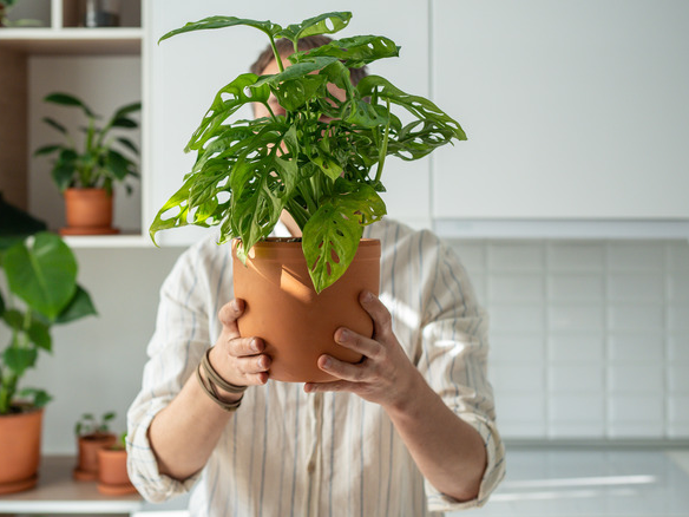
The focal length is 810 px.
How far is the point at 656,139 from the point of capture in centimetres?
179

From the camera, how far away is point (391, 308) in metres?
1.19

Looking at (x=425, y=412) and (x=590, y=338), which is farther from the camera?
(x=590, y=338)

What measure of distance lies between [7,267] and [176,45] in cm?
59

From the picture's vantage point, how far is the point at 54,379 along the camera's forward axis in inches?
84.0

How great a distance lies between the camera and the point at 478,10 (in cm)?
175

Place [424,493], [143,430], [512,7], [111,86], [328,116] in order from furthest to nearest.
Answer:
[111,86] > [512,7] > [424,493] > [143,430] > [328,116]

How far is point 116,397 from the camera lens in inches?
84.5

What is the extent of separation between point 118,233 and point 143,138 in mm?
249

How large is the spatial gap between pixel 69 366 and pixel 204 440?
1.31 metres

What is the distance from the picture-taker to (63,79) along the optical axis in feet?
6.82

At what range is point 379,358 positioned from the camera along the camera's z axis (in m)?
0.71

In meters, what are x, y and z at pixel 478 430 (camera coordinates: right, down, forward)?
(0.17, 0.21, 1.02)

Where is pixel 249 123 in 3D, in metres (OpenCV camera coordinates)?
(-0.08, -0.11, 0.64)

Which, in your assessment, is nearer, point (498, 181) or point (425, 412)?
point (425, 412)

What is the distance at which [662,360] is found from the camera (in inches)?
85.4

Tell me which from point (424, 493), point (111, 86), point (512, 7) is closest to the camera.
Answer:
point (424, 493)

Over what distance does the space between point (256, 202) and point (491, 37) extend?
1.29 m

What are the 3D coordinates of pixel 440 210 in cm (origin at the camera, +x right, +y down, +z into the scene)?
(21, -10, 176)

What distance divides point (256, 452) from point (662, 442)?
4.60 feet

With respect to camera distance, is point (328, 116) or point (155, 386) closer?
point (328, 116)

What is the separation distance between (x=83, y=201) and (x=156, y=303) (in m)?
0.42

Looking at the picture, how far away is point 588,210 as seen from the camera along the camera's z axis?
1784mm
